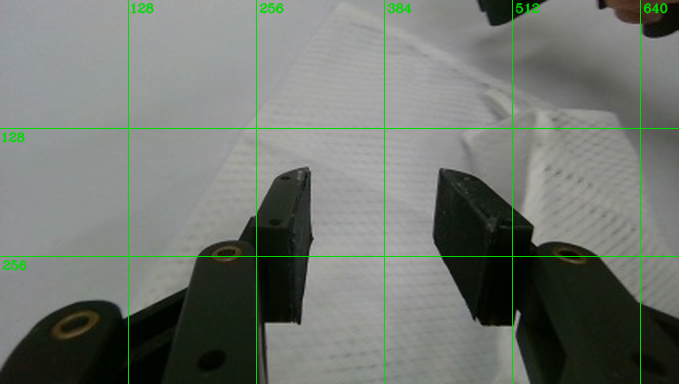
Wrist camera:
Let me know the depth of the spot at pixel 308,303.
17.6 cm.
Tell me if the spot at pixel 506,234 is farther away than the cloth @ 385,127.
No.
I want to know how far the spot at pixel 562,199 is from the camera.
24.4 cm.
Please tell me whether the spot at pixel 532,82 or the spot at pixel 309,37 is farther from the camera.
The spot at pixel 532,82.
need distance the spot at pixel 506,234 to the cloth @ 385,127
16.8 cm.
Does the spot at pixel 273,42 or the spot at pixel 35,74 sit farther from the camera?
The spot at pixel 273,42.
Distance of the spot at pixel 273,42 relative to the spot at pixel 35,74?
13.9 cm.
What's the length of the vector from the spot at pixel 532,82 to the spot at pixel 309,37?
19.1 cm.
